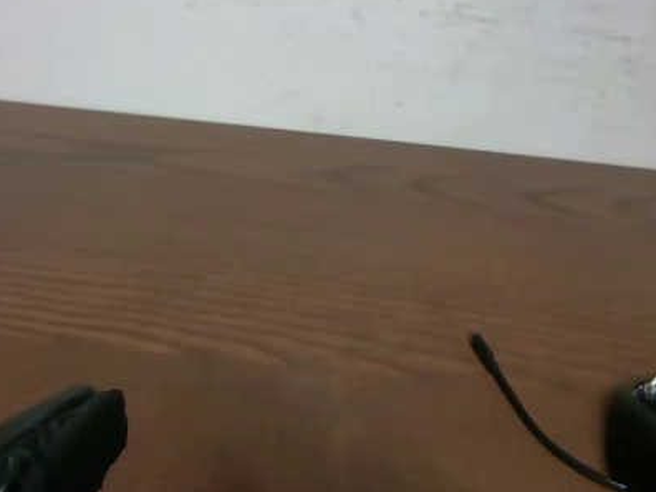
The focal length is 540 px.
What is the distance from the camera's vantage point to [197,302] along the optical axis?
36.2 centimetres

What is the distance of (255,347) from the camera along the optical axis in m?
0.332

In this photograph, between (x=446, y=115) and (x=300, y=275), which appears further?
(x=446, y=115)

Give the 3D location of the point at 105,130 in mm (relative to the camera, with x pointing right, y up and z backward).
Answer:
(-229, 120, -571)

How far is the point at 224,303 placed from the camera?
0.361m

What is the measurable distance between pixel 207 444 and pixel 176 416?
0.025m

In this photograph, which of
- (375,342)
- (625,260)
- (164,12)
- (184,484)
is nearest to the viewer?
(184,484)

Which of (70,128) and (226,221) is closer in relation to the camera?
(226,221)

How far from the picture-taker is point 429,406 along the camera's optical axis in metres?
0.299

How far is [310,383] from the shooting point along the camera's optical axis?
12.22 inches

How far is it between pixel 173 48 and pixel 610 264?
1.501ft

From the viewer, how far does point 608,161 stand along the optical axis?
57.1 centimetres

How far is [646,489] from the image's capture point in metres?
0.086

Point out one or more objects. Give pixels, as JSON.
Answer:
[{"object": "black cord", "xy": [524, 413]}]

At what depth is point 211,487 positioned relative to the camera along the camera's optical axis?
257 mm

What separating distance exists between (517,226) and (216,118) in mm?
331

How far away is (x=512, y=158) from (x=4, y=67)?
549 millimetres

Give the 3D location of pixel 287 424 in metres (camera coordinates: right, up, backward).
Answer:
(-0.020, -0.093, -0.287)
